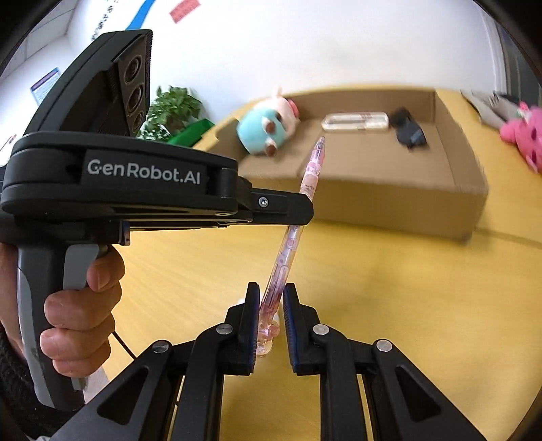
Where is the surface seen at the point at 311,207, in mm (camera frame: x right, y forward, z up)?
(26, 123, 15)

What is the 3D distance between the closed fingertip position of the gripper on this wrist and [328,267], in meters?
0.113

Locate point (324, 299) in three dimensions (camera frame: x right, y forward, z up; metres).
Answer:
(0.057, 0.199, -0.067)

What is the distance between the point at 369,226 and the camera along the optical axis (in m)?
0.233

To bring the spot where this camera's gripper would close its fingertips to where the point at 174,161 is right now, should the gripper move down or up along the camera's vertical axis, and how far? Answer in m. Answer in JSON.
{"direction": "up", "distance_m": 0.059}

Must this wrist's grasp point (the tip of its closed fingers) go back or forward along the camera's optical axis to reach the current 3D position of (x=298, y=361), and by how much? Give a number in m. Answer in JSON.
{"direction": "back", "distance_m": 0.066}

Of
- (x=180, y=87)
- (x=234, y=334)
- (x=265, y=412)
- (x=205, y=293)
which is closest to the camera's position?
(x=234, y=334)

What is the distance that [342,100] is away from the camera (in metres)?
0.396

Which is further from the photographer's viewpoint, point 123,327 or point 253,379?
point 123,327

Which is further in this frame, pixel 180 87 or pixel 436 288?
pixel 180 87

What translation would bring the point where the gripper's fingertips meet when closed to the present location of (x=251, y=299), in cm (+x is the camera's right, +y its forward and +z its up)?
(-0.9, -3.0, 0.4)

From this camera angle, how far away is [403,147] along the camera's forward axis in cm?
29.4

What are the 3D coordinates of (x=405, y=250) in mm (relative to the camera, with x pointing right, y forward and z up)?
(152, 193, -19)

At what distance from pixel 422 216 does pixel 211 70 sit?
4.110ft

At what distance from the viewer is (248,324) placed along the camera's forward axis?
0.268 ft

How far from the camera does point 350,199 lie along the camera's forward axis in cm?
20.3

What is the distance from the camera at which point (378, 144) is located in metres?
0.322

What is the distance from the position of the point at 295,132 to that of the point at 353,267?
1.233 ft

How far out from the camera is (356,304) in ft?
0.598

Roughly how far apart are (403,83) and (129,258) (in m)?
1.138

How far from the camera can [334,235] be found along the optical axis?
24.5 centimetres

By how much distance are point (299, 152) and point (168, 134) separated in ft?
3.921

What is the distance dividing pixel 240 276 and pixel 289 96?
1.503 ft

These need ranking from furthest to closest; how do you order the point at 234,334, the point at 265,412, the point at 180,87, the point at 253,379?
the point at 180,87
the point at 253,379
the point at 265,412
the point at 234,334

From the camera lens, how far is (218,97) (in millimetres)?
1033

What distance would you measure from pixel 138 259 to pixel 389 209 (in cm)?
45.5

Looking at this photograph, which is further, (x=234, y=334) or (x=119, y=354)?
(x=119, y=354)
